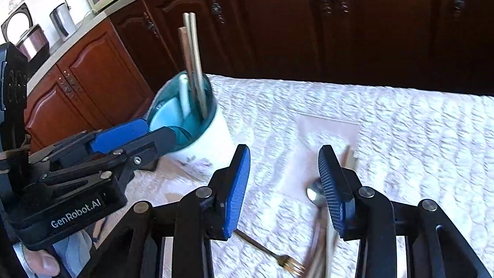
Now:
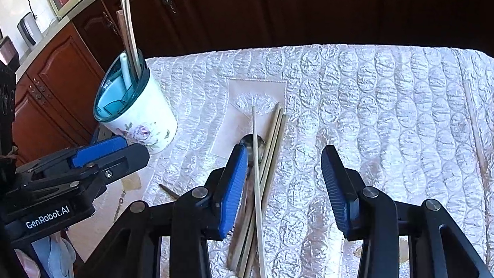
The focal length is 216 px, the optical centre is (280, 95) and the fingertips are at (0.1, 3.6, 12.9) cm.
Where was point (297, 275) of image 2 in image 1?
out of view
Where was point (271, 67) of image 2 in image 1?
[346, 108]
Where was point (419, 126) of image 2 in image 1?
[471, 175]
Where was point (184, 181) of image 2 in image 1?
[247, 217]
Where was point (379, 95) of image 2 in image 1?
[443, 145]
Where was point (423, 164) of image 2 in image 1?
[471, 211]
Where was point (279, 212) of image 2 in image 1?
[347, 253]
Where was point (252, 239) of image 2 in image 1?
out of view
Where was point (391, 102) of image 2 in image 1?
[452, 152]
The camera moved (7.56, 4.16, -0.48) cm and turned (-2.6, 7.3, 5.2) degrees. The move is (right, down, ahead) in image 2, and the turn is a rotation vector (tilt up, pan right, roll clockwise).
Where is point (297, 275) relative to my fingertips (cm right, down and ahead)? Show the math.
Same point in image 1: out of view, so can't triangulate
Depth ~ 17.5 cm
Right of the camera ~ 1.9 cm
Down from the camera ~ 19.6 cm
Offset = (right, down, depth) - fingertips = (1.9, 19.6, 17.5) - (0.1, 3.6, 12.9) = (1.8, 16.0, 4.6) cm
Between the fingers? no
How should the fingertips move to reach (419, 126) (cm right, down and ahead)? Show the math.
Same point in image 1: (471, 175)
Lens distortion: too large to triangulate
Depth ~ 26.0 cm
Right of the camera ~ 19.8 cm
Down from the camera ~ 4.4 cm
Offset = (right, down, depth) - fingertips = (19.8, 4.4, 26.0) - (0.1, 3.6, 12.9) = (19.7, 0.8, 13.1) cm
Between the fingers? no
